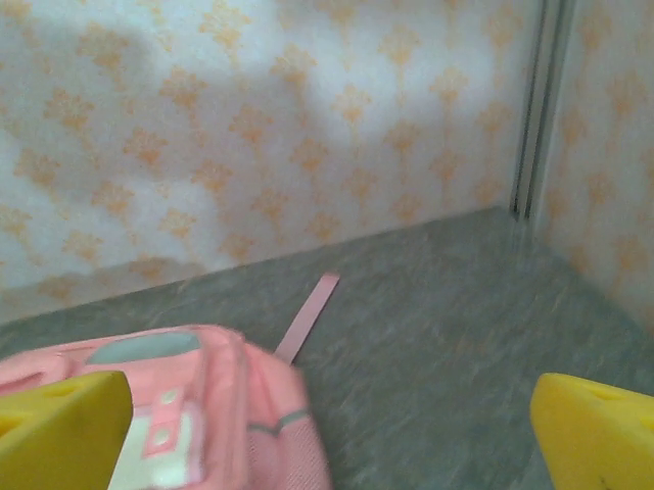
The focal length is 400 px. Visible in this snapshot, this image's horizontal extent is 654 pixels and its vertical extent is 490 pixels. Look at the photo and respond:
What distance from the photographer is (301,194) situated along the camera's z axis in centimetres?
61.6

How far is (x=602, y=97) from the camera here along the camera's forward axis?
491mm

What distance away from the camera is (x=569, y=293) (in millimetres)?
512

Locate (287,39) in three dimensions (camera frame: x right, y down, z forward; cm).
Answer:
(-5.4, -25.2, 49.5)

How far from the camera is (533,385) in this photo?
416mm

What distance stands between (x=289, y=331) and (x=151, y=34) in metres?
0.40

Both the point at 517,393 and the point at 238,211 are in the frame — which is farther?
the point at 238,211

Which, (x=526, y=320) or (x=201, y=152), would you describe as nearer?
(x=526, y=320)

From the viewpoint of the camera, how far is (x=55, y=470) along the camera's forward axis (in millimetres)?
71

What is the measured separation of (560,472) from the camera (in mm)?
84

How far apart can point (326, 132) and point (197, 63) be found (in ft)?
0.62

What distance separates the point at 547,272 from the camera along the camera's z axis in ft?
1.80

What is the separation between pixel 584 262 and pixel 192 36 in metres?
0.62

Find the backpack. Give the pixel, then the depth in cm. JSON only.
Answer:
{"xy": [269, 413], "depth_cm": 36.8}

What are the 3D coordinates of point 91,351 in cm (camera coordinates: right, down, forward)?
(-23.4, 10.8, 38.7)

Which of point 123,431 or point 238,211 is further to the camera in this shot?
point 238,211

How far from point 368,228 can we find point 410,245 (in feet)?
0.26

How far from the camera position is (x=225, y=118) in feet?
1.75
